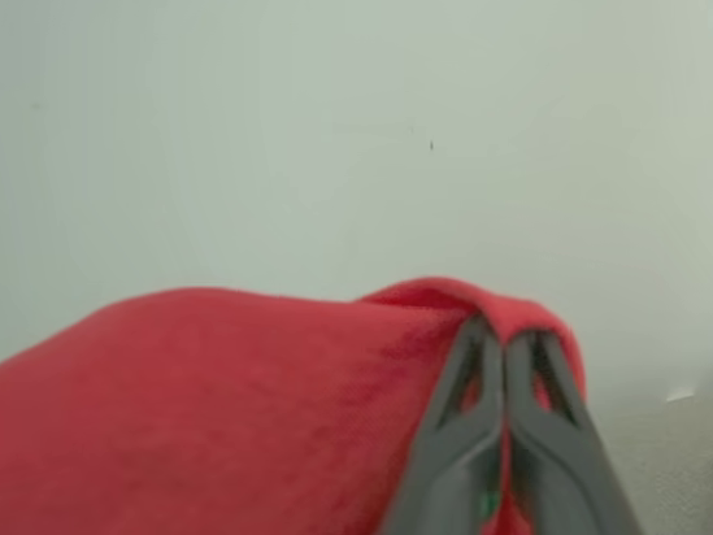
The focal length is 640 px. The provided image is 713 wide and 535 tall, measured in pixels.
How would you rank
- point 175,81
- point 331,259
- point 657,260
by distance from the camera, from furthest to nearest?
point 657,260
point 331,259
point 175,81

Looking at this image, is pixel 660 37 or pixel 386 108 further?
pixel 660 37

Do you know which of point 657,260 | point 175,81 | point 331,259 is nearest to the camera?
point 175,81

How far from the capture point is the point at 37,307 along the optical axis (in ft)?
2.006

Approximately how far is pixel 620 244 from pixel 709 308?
0.300m

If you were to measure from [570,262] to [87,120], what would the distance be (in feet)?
1.972

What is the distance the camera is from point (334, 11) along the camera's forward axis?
2.059 feet

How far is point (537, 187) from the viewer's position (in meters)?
0.792

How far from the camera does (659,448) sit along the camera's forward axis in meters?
0.599

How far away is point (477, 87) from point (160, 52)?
0.328m

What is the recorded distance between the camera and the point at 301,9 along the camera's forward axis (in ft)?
2.022

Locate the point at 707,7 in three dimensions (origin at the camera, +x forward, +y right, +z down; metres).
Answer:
(0.804, 0.482, -0.366)

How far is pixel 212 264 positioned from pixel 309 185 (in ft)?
0.406

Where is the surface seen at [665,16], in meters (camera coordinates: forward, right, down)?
(0.784, 0.408, -0.339)

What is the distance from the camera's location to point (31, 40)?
54.8cm

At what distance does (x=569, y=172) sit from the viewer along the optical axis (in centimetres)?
80.5

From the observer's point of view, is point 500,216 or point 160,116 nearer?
point 160,116

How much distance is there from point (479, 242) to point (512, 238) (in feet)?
0.168

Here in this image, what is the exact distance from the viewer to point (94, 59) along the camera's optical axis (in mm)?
568

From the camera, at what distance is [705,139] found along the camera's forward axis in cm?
89.1

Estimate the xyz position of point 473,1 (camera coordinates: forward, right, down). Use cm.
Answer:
(67.7, 12.6, -28.8)

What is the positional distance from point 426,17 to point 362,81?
0.097m

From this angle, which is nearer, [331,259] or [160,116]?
[160,116]
